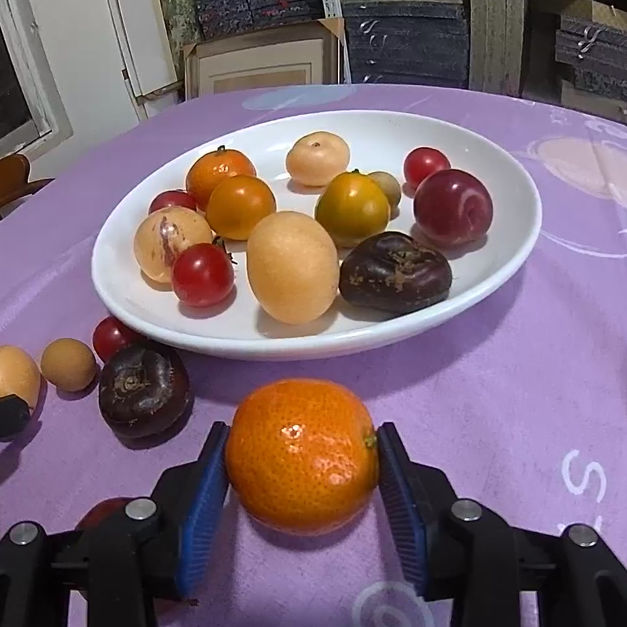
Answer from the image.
[request] If a caption for this image read 'the large yellow fruit at (292,256) is on the right, the dark brown fruit at (143,389) is on the left', would the caption contain an error?
[reply] no
[request] To widen the gap between the dark brown fruit at (143,389) and the large yellow fruit at (292,256), which way in the picture should the dark brown fruit at (143,389) be slid, left or right?
[reply] left
